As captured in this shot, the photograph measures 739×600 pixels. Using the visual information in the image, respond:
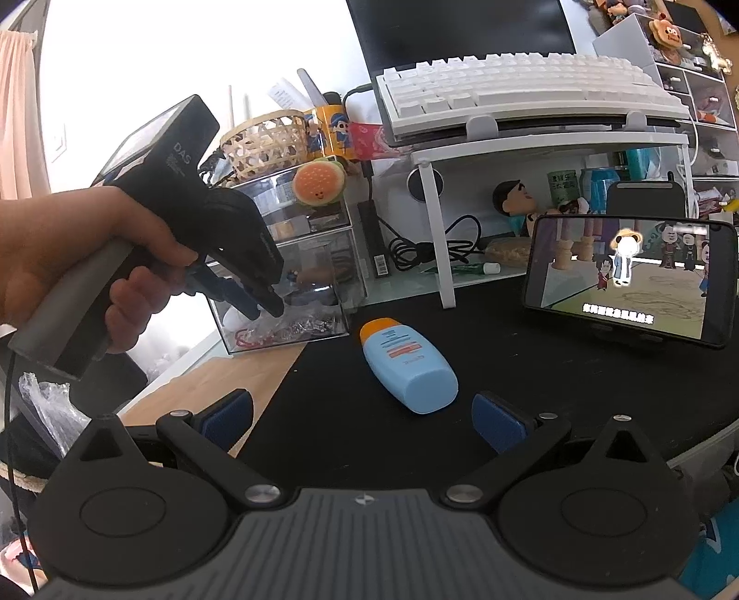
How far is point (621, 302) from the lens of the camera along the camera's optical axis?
0.589 ft

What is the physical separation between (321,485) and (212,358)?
10.28 inches

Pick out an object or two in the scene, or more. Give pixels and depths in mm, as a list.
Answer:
- black mat (508, 350): 224 mm
- blue bottle (407, 364): 196 mm
- phone (623, 281): 179 mm

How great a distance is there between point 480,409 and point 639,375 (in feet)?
0.396

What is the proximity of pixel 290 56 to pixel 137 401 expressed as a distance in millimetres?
580

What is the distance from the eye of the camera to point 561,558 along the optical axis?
3.4 cm

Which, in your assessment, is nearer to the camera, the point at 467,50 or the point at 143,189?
the point at 143,189

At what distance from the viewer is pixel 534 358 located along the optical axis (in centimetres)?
20.5

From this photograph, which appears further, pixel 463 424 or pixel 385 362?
pixel 385 362

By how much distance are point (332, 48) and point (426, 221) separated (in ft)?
1.156

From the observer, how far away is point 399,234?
50.7cm

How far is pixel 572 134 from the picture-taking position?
0.247m

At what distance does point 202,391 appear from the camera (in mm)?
281

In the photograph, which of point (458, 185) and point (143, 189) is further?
point (458, 185)

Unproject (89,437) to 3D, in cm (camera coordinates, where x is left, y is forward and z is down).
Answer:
(6.9, 6.1, 3.2)

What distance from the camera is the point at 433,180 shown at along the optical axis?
286 mm

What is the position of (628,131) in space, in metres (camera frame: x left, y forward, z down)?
(-0.271, 0.236, -0.185)

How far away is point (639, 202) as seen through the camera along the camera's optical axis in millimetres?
174
